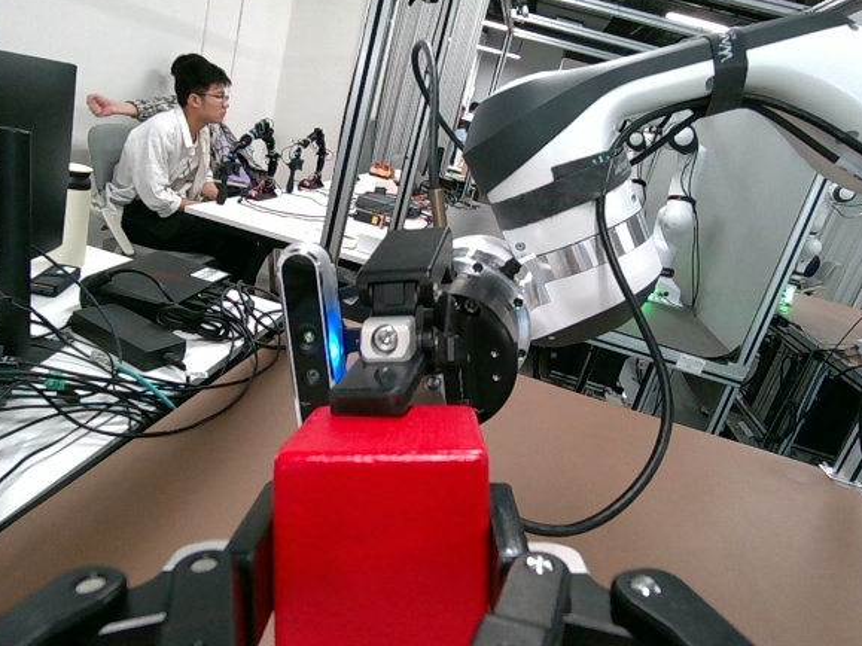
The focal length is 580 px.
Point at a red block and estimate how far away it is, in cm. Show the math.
Pixel: (381, 527)
Edges: (273, 526), (489, 526)
Apparent span = 489 - 273 = 216 px
Real span: about 4.8 cm
Distance = focal length * real span / apparent span = 580 * 4.8 / 216 = 12.9 cm
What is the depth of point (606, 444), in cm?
106.7
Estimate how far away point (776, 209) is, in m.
2.085
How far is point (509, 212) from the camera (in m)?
0.380
